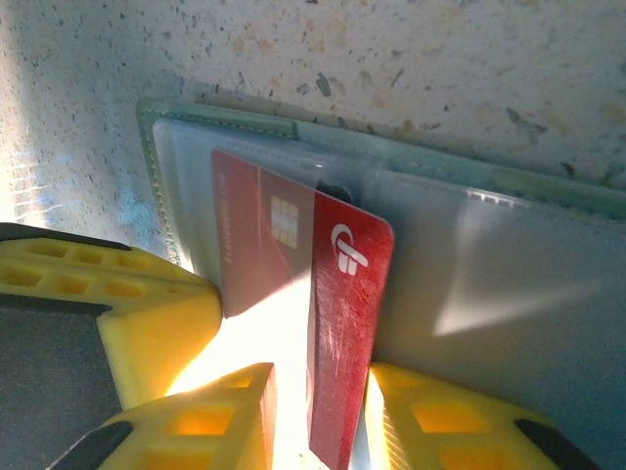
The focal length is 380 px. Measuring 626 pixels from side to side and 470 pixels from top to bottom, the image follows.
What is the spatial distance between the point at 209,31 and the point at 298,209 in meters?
0.05

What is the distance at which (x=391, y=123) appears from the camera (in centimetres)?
7.3

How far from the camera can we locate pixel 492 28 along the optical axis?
0.188ft

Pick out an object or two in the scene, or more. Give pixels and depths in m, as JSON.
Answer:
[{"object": "red credit card", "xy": [346, 333], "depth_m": 0.085}]

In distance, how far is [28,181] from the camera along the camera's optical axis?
0.27 m

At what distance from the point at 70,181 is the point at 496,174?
222 millimetres

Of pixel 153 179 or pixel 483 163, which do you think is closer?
pixel 483 163

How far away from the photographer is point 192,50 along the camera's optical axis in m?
0.10

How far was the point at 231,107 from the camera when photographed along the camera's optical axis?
0.10m

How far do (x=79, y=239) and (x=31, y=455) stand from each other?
0.201ft

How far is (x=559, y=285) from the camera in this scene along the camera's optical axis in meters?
0.06

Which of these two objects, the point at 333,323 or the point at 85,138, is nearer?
the point at 333,323

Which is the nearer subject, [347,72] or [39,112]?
[347,72]

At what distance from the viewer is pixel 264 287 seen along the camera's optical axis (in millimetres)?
104

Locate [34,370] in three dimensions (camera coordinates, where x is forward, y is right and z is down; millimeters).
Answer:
(87, -64, 30)

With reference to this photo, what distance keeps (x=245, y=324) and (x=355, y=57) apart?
83mm

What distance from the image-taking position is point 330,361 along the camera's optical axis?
0.09 meters

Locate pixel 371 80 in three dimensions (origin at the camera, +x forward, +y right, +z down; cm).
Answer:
(7.3, 1.1, -3.0)
